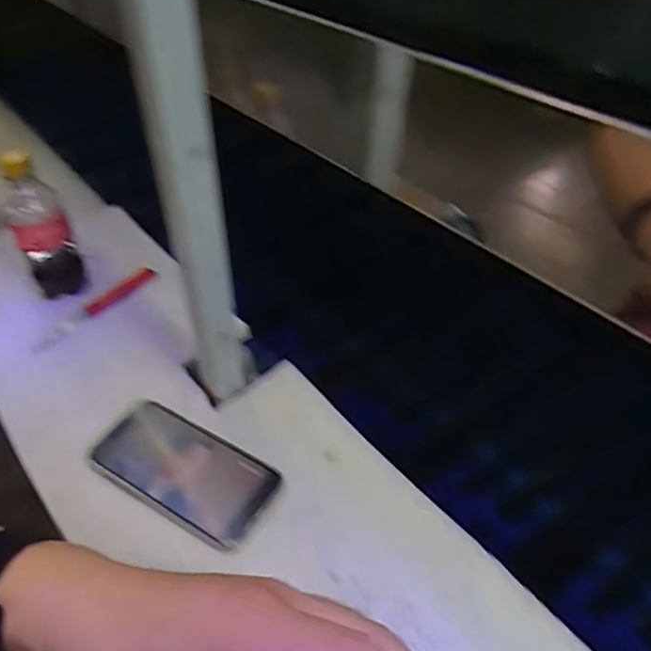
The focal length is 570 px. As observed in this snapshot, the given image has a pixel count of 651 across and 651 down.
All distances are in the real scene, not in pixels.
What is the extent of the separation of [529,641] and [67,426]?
16.29 inches

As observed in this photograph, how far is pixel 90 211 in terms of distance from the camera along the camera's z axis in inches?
31.53

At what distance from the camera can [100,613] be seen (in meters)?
0.218

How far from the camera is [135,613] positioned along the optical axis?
21.7 cm

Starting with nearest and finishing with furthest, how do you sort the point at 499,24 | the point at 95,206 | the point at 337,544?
the point at 337,544
the point at 499,24
the point at 95,206

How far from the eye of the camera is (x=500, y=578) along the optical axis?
0.404 meters

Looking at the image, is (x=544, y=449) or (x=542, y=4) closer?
(x=542, y=4)

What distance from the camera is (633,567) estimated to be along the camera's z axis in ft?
1.600

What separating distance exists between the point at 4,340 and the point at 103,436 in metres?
0.200

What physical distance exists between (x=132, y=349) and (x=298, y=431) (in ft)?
0.689

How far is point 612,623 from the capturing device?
0.443 metres

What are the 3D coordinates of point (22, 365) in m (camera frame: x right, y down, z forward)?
(-0.315, 0.042, 0.569)

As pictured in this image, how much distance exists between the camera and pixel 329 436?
0.492 meters

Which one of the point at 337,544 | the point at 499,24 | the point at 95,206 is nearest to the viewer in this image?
the point at 337,544

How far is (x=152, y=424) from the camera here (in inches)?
19.36

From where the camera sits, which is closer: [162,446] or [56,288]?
[162,446]

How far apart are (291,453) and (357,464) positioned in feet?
0.187

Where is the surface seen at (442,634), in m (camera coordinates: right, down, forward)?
(0.080, 0.212, 0.381)

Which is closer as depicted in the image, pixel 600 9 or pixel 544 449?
pixel 600 9

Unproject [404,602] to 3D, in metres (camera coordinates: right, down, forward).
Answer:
(0.056, 0.197, 0.396)

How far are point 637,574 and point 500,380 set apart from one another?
0.216 m

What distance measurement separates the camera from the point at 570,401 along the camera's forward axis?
598 millimetres

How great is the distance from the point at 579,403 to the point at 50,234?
0.573 metres
